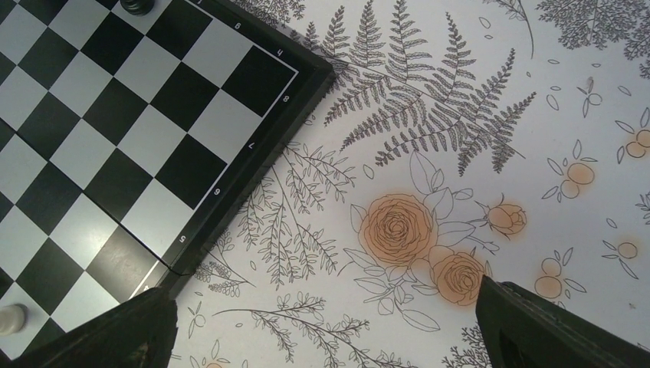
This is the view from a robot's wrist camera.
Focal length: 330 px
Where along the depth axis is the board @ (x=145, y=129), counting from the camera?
about 19.1 centimetres
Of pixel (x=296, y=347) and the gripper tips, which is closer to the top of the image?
the gripper tips
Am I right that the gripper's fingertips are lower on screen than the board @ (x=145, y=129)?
yes
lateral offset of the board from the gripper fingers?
11.1 centimetres left
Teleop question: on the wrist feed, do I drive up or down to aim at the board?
up
